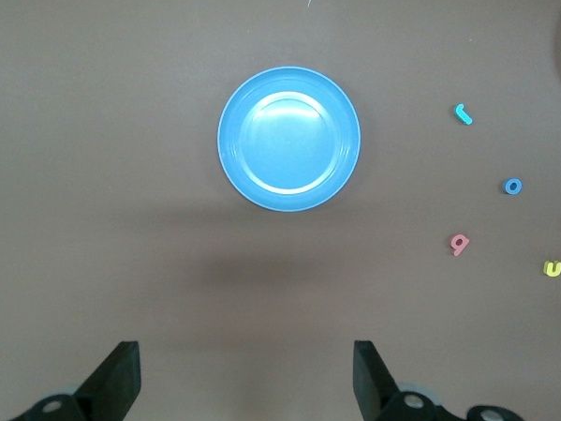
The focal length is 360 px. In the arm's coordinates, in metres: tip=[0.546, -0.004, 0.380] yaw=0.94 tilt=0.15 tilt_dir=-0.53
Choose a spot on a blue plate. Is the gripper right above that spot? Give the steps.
Blue plate: pixel (289, 125)
Spot straight below the gripper: (259, 193)
Gap right in the picture: about 0.045 m
Gap up in the picture: about 0.096 m
Picture right, in the arm's axes = (cos(yaw), sin(yaw)) = (cos(0.94), sin(0.94)) = (0.590, 0.808)
Picture up, in the arm's axes = (-sin(yaw), cos(yaw)) = (-0.808, 0.590)
Move = gap right * picture right + gap up * picture up = 0.045 * (0.590, 0.808) + 0.096 * (-0.808, 0.590) = (-0.051, 0.093) m
Goal = tip + move = (0.546, -0.004) + (-0.051, 0.093) = (0.495, 0.089) m
Distance to move = sqrt((-0.051)^2 + 0.093^2) = 0.106 m
Lined up (within 0.02 m)? 0.106 >= 0.02, so no
